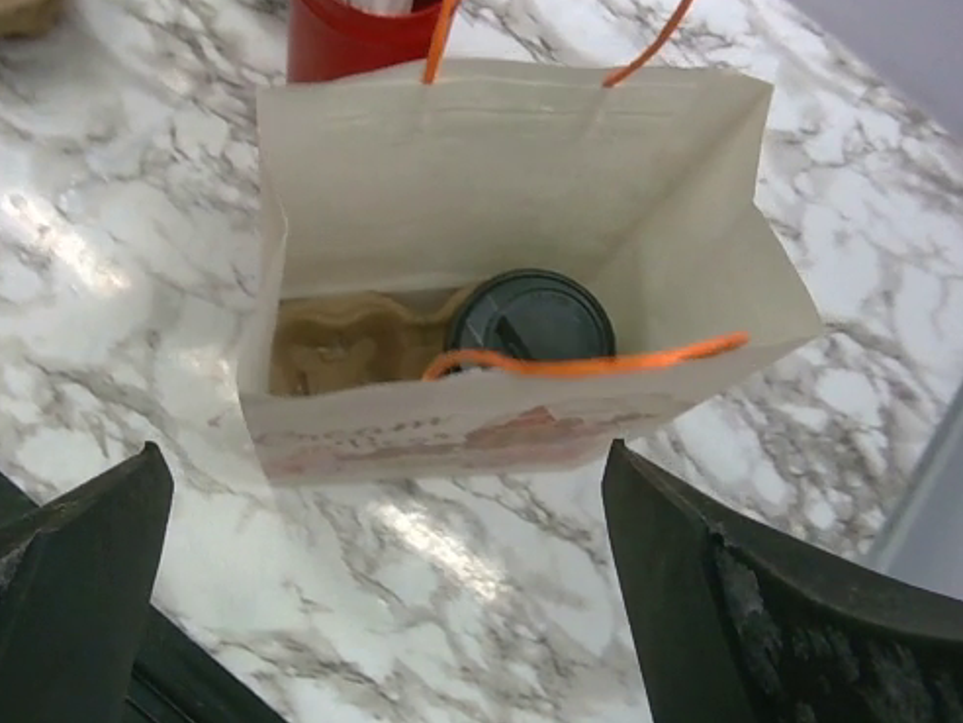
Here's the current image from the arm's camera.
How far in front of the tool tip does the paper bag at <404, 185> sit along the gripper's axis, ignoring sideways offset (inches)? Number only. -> 8
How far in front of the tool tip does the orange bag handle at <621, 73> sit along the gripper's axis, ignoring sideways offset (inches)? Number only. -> 8
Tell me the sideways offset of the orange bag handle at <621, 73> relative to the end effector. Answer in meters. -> right: 0.09
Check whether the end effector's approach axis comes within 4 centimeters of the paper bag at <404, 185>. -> No
